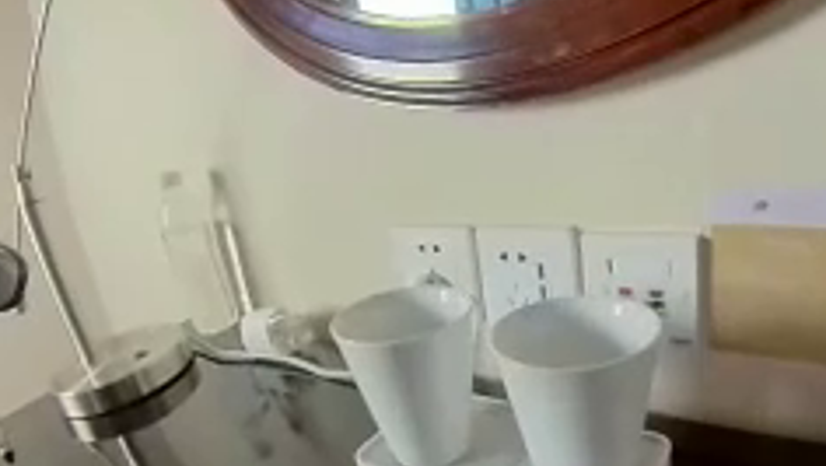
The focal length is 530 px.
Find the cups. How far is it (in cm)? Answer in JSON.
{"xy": [411, 376], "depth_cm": 27.5}
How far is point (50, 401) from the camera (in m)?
0.548
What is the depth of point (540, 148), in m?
0.382
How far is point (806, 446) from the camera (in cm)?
32.5
